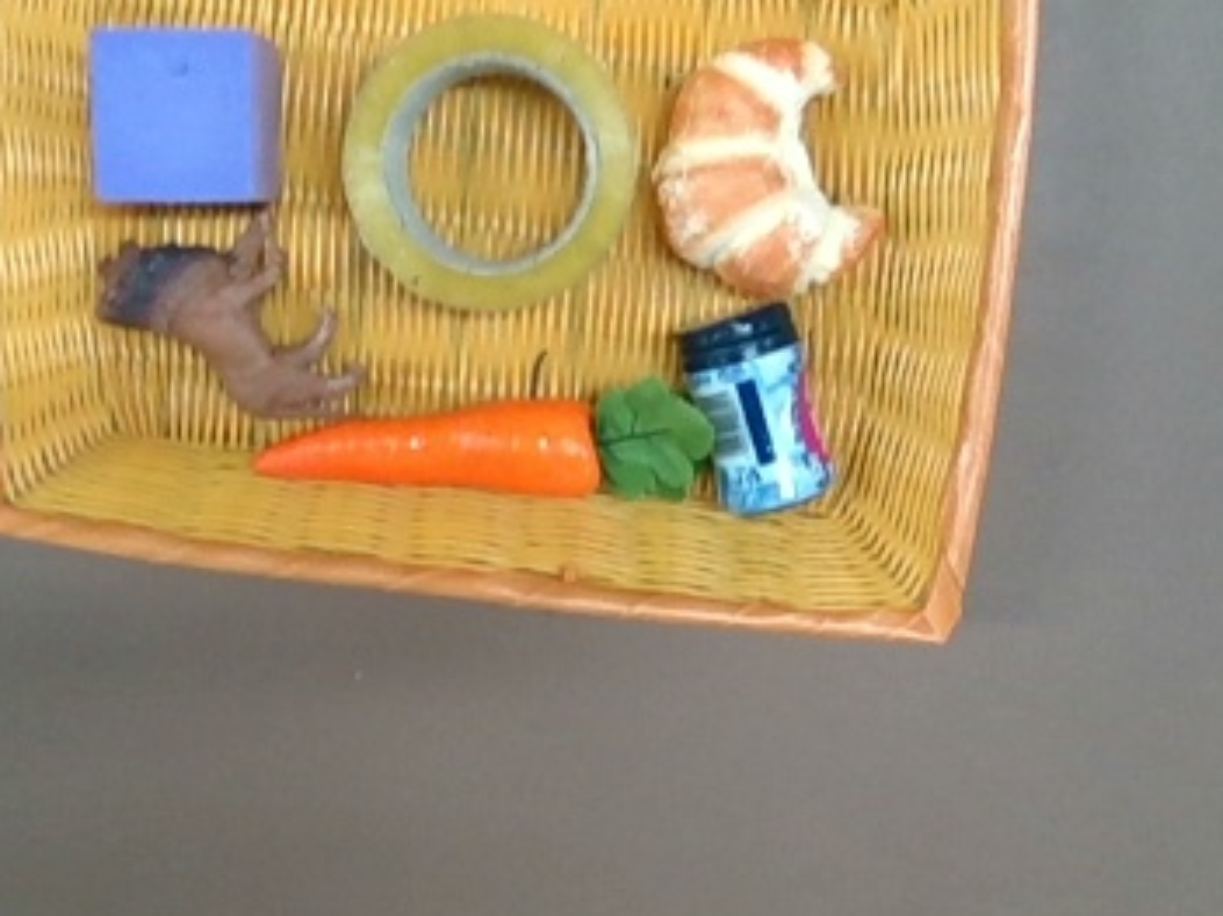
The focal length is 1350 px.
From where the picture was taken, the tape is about 51.6 centimeters away.
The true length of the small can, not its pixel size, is 7.8 centimeters.
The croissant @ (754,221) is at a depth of 51.2 centimeters.
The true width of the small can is 3.8 centimeters.
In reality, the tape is 11.1 centimeters wide.
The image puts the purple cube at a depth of 49.2 centimeters.
